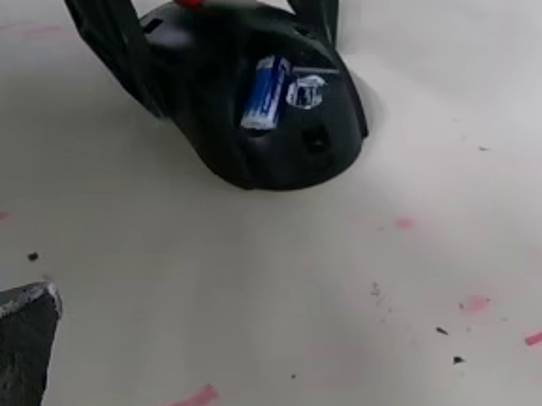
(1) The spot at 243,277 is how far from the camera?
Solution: 21.8 centimeters.
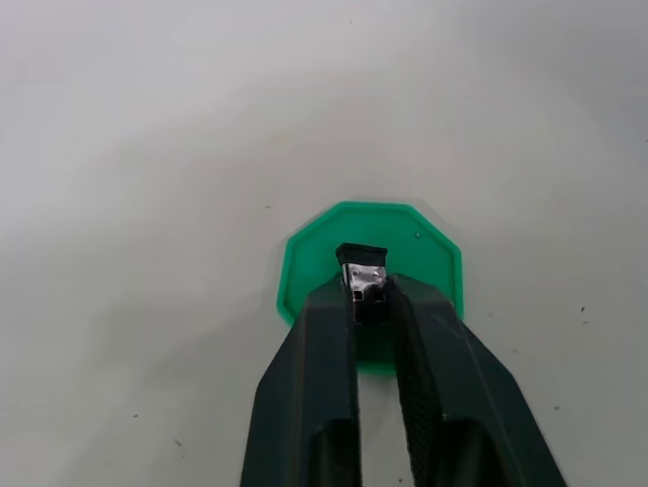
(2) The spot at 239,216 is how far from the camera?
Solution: 12.5 centimeters.
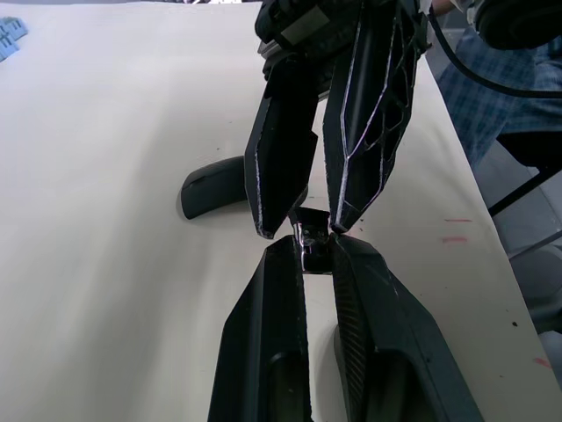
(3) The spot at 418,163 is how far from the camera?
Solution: 32.5 centimeters.
